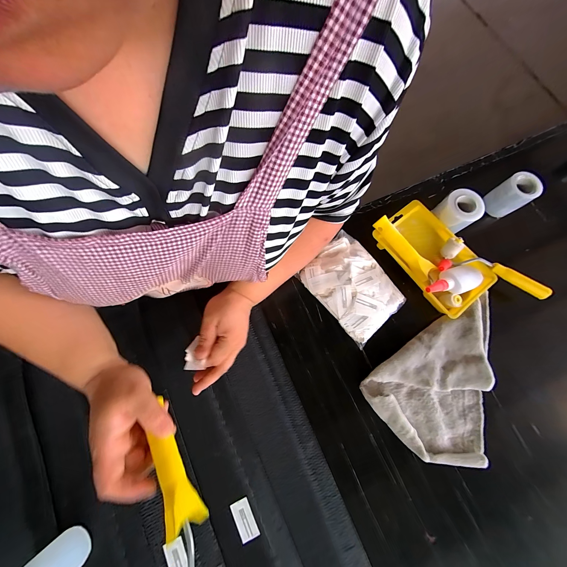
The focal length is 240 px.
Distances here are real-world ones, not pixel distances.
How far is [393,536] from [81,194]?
1.872ft

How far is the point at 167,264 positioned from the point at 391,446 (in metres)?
0.425

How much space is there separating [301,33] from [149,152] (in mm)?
122

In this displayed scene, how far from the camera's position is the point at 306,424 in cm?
38.5

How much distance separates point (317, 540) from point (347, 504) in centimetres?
6.3

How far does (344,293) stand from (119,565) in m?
0.493

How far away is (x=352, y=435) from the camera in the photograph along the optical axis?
0.385 meters

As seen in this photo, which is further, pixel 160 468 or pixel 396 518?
pixel 396 518

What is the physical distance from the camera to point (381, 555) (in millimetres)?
347

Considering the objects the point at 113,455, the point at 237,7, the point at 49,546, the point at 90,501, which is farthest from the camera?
the point at 90,501

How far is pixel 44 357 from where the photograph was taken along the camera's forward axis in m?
0.279

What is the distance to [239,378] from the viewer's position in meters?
0.394

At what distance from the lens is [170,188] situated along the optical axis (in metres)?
0.191

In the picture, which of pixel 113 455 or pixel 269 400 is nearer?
pixel 113 455

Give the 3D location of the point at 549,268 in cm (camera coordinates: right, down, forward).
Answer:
(105.3, -5.8, 94.4)

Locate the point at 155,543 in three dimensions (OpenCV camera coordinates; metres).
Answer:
(-0.176, 0.358, 0.328)

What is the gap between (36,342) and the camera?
0.911ft

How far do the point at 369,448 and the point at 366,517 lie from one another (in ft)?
0.300

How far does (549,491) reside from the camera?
36.4 centimetres

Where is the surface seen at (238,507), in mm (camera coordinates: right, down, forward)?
(-65, 324, 345)

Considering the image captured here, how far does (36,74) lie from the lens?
0.064 meters

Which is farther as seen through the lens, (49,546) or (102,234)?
(49,546)

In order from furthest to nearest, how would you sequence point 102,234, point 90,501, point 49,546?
point 90,501, point 49,546, point 102,234
